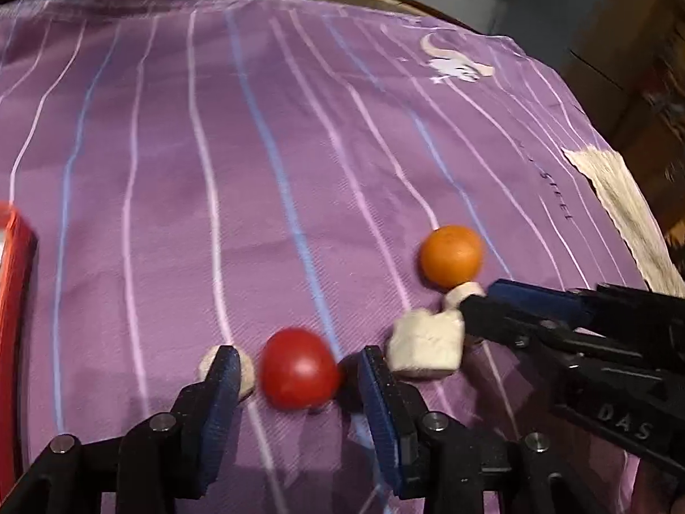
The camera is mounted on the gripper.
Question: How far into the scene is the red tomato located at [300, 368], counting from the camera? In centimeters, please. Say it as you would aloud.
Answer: Twelve centimetres

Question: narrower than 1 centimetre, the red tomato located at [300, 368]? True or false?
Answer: False

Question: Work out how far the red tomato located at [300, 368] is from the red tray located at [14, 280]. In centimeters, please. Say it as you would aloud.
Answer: Fourteen centimetres

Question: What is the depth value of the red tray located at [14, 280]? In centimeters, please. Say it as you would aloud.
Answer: Twelve centimetres

